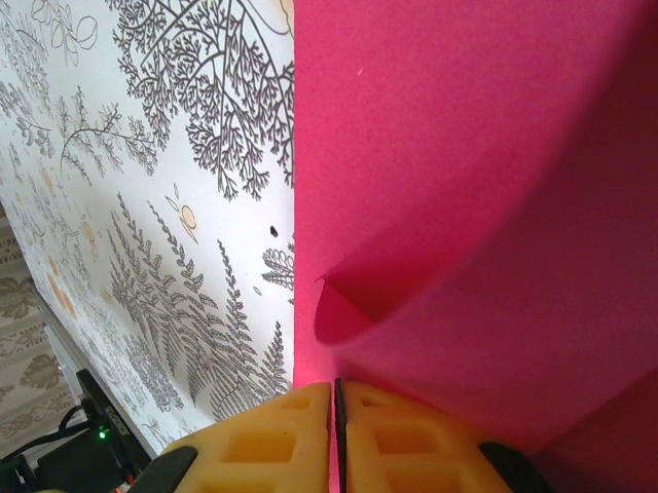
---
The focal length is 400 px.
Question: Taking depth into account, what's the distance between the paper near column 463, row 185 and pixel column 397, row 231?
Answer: 1.4 cm.

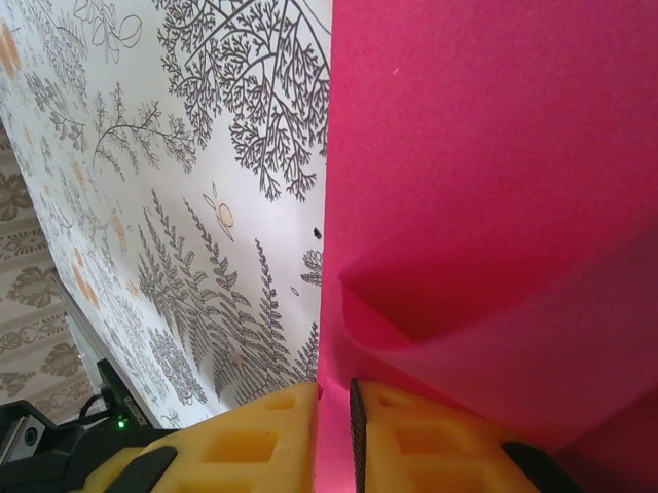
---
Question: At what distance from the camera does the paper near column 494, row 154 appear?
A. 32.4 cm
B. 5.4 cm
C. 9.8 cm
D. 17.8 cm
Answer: B

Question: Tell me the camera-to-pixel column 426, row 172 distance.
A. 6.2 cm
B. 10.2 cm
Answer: A

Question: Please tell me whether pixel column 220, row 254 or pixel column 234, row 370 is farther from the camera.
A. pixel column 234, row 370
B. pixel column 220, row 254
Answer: A

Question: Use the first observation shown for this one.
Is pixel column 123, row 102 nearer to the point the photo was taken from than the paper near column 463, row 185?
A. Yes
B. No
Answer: B

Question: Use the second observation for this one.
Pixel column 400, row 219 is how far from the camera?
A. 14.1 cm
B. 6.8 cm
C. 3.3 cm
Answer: B

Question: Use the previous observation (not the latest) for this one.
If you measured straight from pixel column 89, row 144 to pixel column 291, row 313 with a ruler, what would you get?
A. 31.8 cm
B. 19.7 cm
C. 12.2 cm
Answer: C

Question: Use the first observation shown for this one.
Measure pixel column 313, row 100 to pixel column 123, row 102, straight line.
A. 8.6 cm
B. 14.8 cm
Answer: A

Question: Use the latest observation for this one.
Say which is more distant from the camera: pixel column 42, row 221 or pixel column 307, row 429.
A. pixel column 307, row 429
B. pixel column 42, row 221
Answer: B

